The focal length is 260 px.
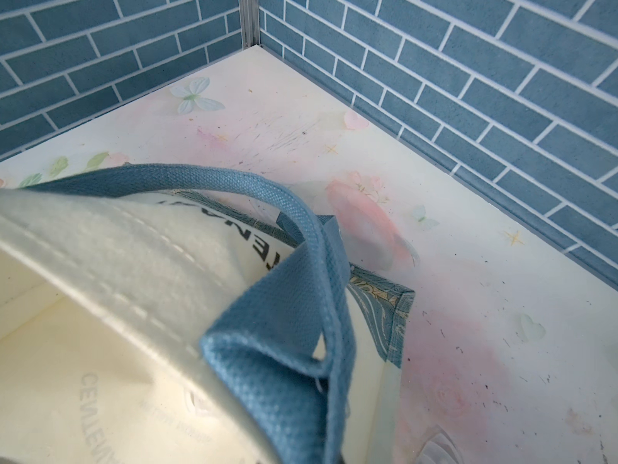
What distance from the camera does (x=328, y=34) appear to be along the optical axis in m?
0.56

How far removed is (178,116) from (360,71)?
14.80 inches

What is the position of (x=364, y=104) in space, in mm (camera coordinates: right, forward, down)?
(119, 589, -259)

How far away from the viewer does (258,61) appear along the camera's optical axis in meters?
0.60

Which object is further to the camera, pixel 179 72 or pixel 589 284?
pixel 179 72

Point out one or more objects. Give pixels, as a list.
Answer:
- folded strap (279, 342)

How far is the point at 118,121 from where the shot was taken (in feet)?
1.49

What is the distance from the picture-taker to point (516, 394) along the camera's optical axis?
33.0 cm

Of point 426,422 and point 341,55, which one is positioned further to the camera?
point 341,55

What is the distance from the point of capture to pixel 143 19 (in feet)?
1.53

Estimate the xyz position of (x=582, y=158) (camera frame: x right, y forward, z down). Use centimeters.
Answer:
(38.3, 39.5, -9.6)

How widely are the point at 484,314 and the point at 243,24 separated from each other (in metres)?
0.73

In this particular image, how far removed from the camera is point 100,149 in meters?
0.42

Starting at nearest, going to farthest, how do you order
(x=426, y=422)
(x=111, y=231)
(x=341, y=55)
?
(x=111, y=231) < (x=426, y=422) < (x=341, y=55)

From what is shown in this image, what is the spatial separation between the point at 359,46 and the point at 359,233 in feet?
1.19

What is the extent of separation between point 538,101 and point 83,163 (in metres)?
0.69

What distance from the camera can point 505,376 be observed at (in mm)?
339

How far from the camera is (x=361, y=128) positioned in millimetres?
537
